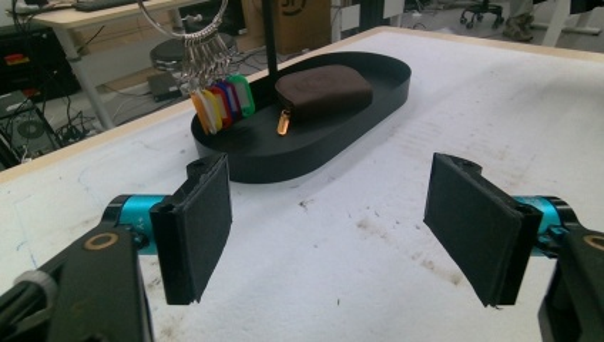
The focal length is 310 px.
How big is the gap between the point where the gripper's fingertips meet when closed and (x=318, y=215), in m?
0.13

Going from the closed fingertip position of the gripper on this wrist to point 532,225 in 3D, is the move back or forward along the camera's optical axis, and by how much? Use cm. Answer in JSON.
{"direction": "back", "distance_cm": 4.6}

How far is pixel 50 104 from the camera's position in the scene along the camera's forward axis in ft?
6.92

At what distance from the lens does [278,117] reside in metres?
0.37

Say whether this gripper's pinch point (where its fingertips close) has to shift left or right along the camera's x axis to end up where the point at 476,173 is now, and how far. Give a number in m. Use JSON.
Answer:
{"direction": "right", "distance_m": 0.041}

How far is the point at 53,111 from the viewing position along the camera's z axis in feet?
6.63

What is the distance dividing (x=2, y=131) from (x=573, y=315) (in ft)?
5.58

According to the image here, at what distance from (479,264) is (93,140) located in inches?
17.97

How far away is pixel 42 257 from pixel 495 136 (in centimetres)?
40.9

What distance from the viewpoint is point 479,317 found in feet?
0.56

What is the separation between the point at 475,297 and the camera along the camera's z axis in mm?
180

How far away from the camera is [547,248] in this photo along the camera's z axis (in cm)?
7.3

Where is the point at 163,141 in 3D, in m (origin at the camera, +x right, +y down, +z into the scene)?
(-0.156, -0.033, 0.346)

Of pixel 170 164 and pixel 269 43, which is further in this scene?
pixel 269 43

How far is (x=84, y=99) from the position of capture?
7.009 ft

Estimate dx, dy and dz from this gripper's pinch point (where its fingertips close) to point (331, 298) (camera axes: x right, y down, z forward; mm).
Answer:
(8, 69, 72)

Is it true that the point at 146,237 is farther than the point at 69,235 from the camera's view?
No

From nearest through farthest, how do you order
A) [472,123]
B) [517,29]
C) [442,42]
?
1. [472,123]
2. [442,42]
3. [517,29]

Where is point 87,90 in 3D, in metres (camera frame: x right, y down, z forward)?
(-1.048, -0.393, 1.497)

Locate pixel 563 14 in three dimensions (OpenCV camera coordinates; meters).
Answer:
(1.774, -1.060, 2.089)

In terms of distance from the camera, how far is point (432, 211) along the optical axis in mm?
109

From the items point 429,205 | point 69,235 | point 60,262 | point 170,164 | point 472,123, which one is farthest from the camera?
point 472,123

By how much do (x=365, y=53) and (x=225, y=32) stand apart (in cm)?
251.3

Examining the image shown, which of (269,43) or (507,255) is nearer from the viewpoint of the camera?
(507,255)

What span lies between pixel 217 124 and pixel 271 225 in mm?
147

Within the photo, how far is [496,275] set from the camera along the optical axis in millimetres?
74

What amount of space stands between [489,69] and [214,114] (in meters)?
0.40
